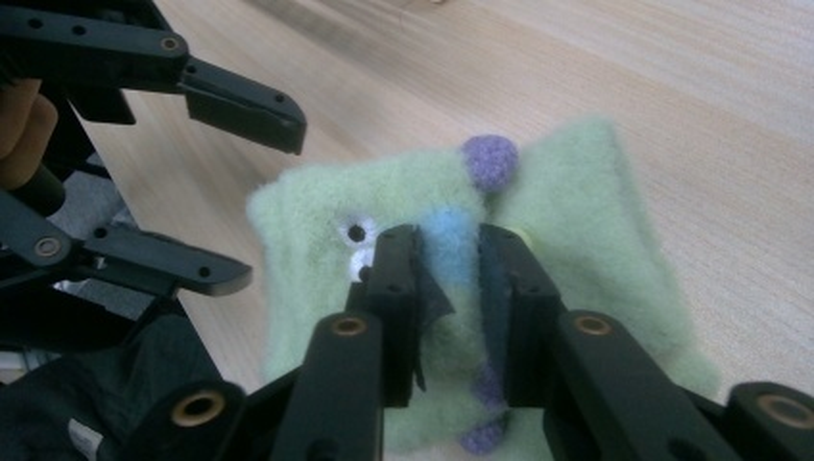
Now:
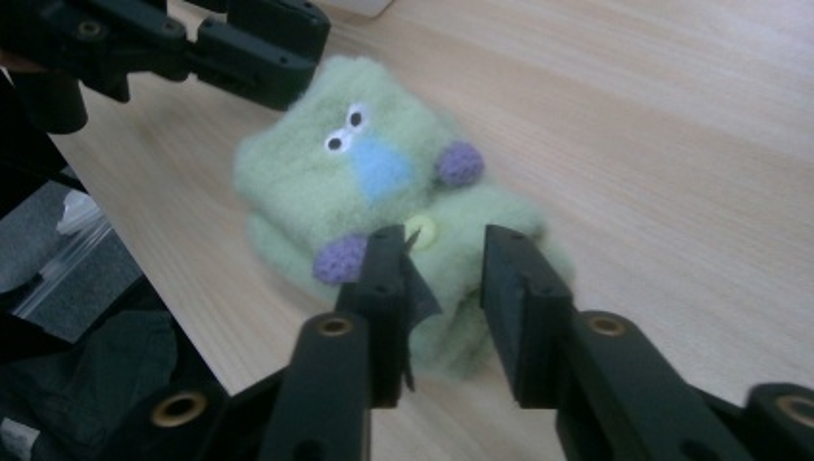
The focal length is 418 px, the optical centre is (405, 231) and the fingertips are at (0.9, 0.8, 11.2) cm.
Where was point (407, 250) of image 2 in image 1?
[514, 421]
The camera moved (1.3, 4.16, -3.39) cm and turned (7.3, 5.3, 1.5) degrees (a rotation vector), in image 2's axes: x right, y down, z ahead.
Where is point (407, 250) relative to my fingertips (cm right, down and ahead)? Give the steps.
Same point in image 1: (514, 421)
Lens distortion: small
Without the rotation = (514, 421) rotated by (-7.3, -5.3, -1.5) degrees = (485, 482)
Disparity in y = 482 − 250 = 232 px
Pixels from centre = 482 − 231 = 251 px
Depth = (focal length × move down − pixels from centre × move ahead) ÷ disparity = (418 × 4.16 − 251 × (-3.39)) ÷ 232 = (1738.88 − (-850.89)) ÷ 232 = 2589.77 ÷ 232 = 11.2 cm
Right of the camera = (x − centre x) × depth ÷ focal length = (407 − 405) × 11.2 ÷ 418 = 0.1 cm
Down from the camera = (y − centre y) × depth ÷ focal length = (250 − 231) × 11.2 ÷ 418 = 0.5 cm
From the fingertips = (right, down, depth) − fingertips = (0.1, 0.5, 11.2) − (0.9, 0.8, 11.2) = (-0.8, -0.3, 0.0) cm
Between the fingers? yes
